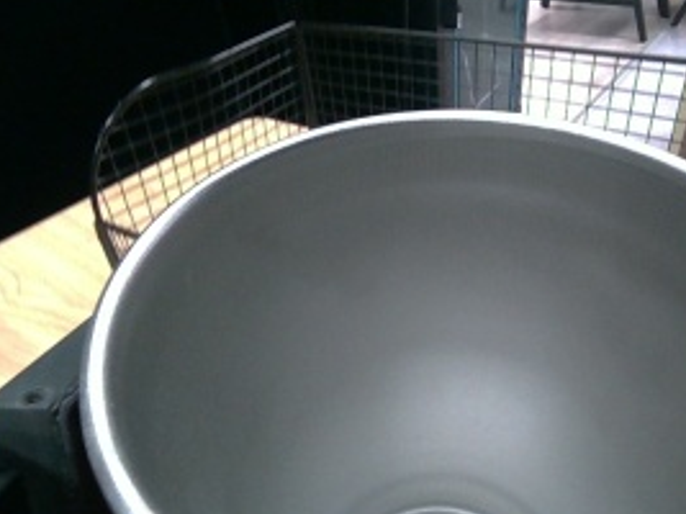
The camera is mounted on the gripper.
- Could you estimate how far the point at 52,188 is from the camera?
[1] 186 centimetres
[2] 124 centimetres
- 2
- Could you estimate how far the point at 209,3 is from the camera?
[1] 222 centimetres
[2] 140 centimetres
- 2
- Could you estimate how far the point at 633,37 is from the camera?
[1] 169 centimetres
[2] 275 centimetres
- 2
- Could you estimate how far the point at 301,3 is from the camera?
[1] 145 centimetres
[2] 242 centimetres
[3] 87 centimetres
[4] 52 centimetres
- 1
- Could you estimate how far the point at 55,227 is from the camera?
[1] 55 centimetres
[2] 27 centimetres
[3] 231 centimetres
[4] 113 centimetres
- 1
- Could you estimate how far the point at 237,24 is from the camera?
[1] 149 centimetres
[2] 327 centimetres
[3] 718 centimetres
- 1
